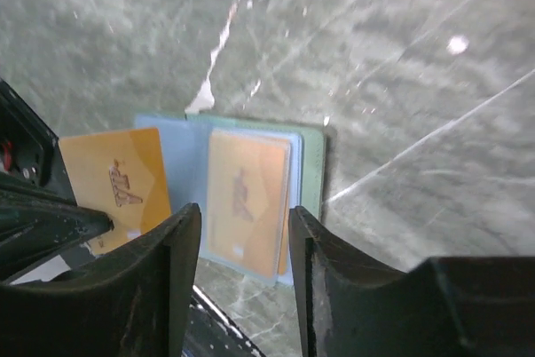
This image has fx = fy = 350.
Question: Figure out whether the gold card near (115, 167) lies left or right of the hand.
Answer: Left

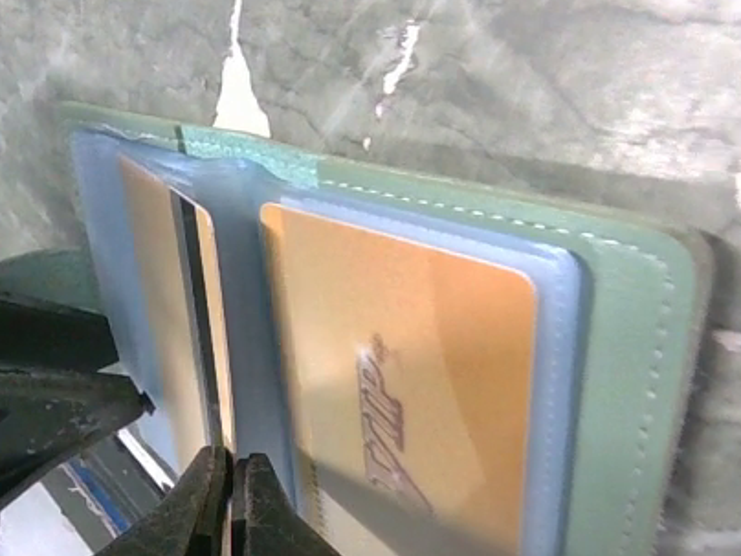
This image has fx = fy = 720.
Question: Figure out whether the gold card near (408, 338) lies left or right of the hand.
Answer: Right

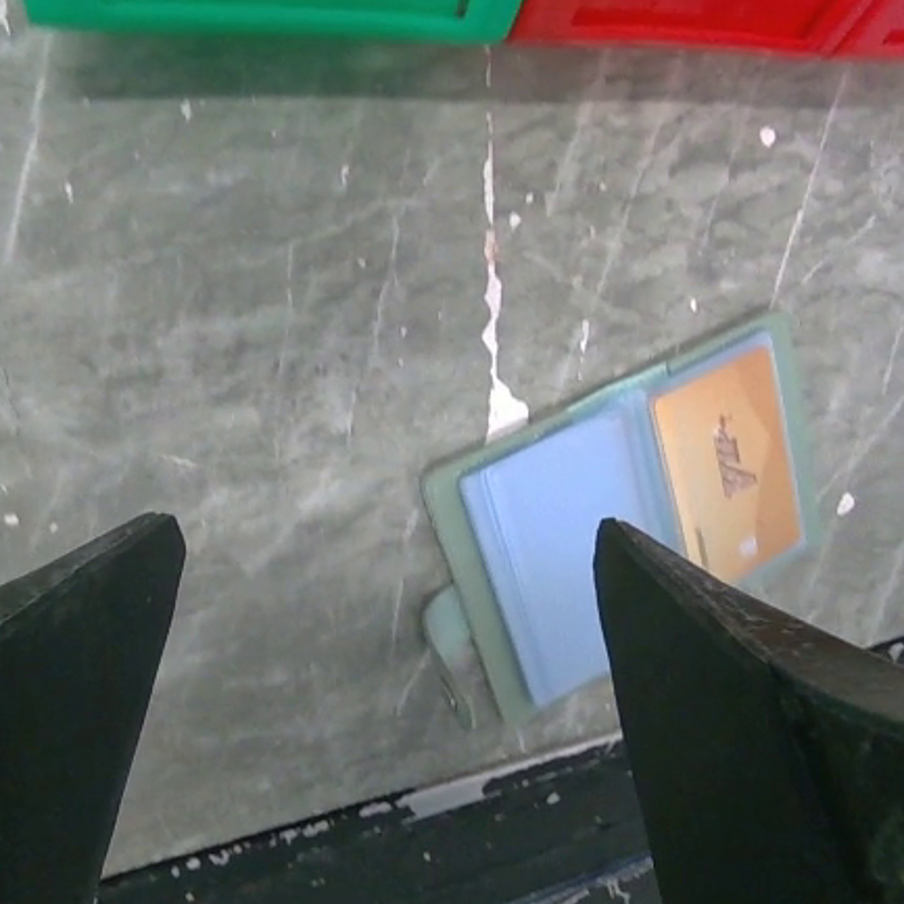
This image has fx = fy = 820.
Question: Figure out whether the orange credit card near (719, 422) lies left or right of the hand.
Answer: Right

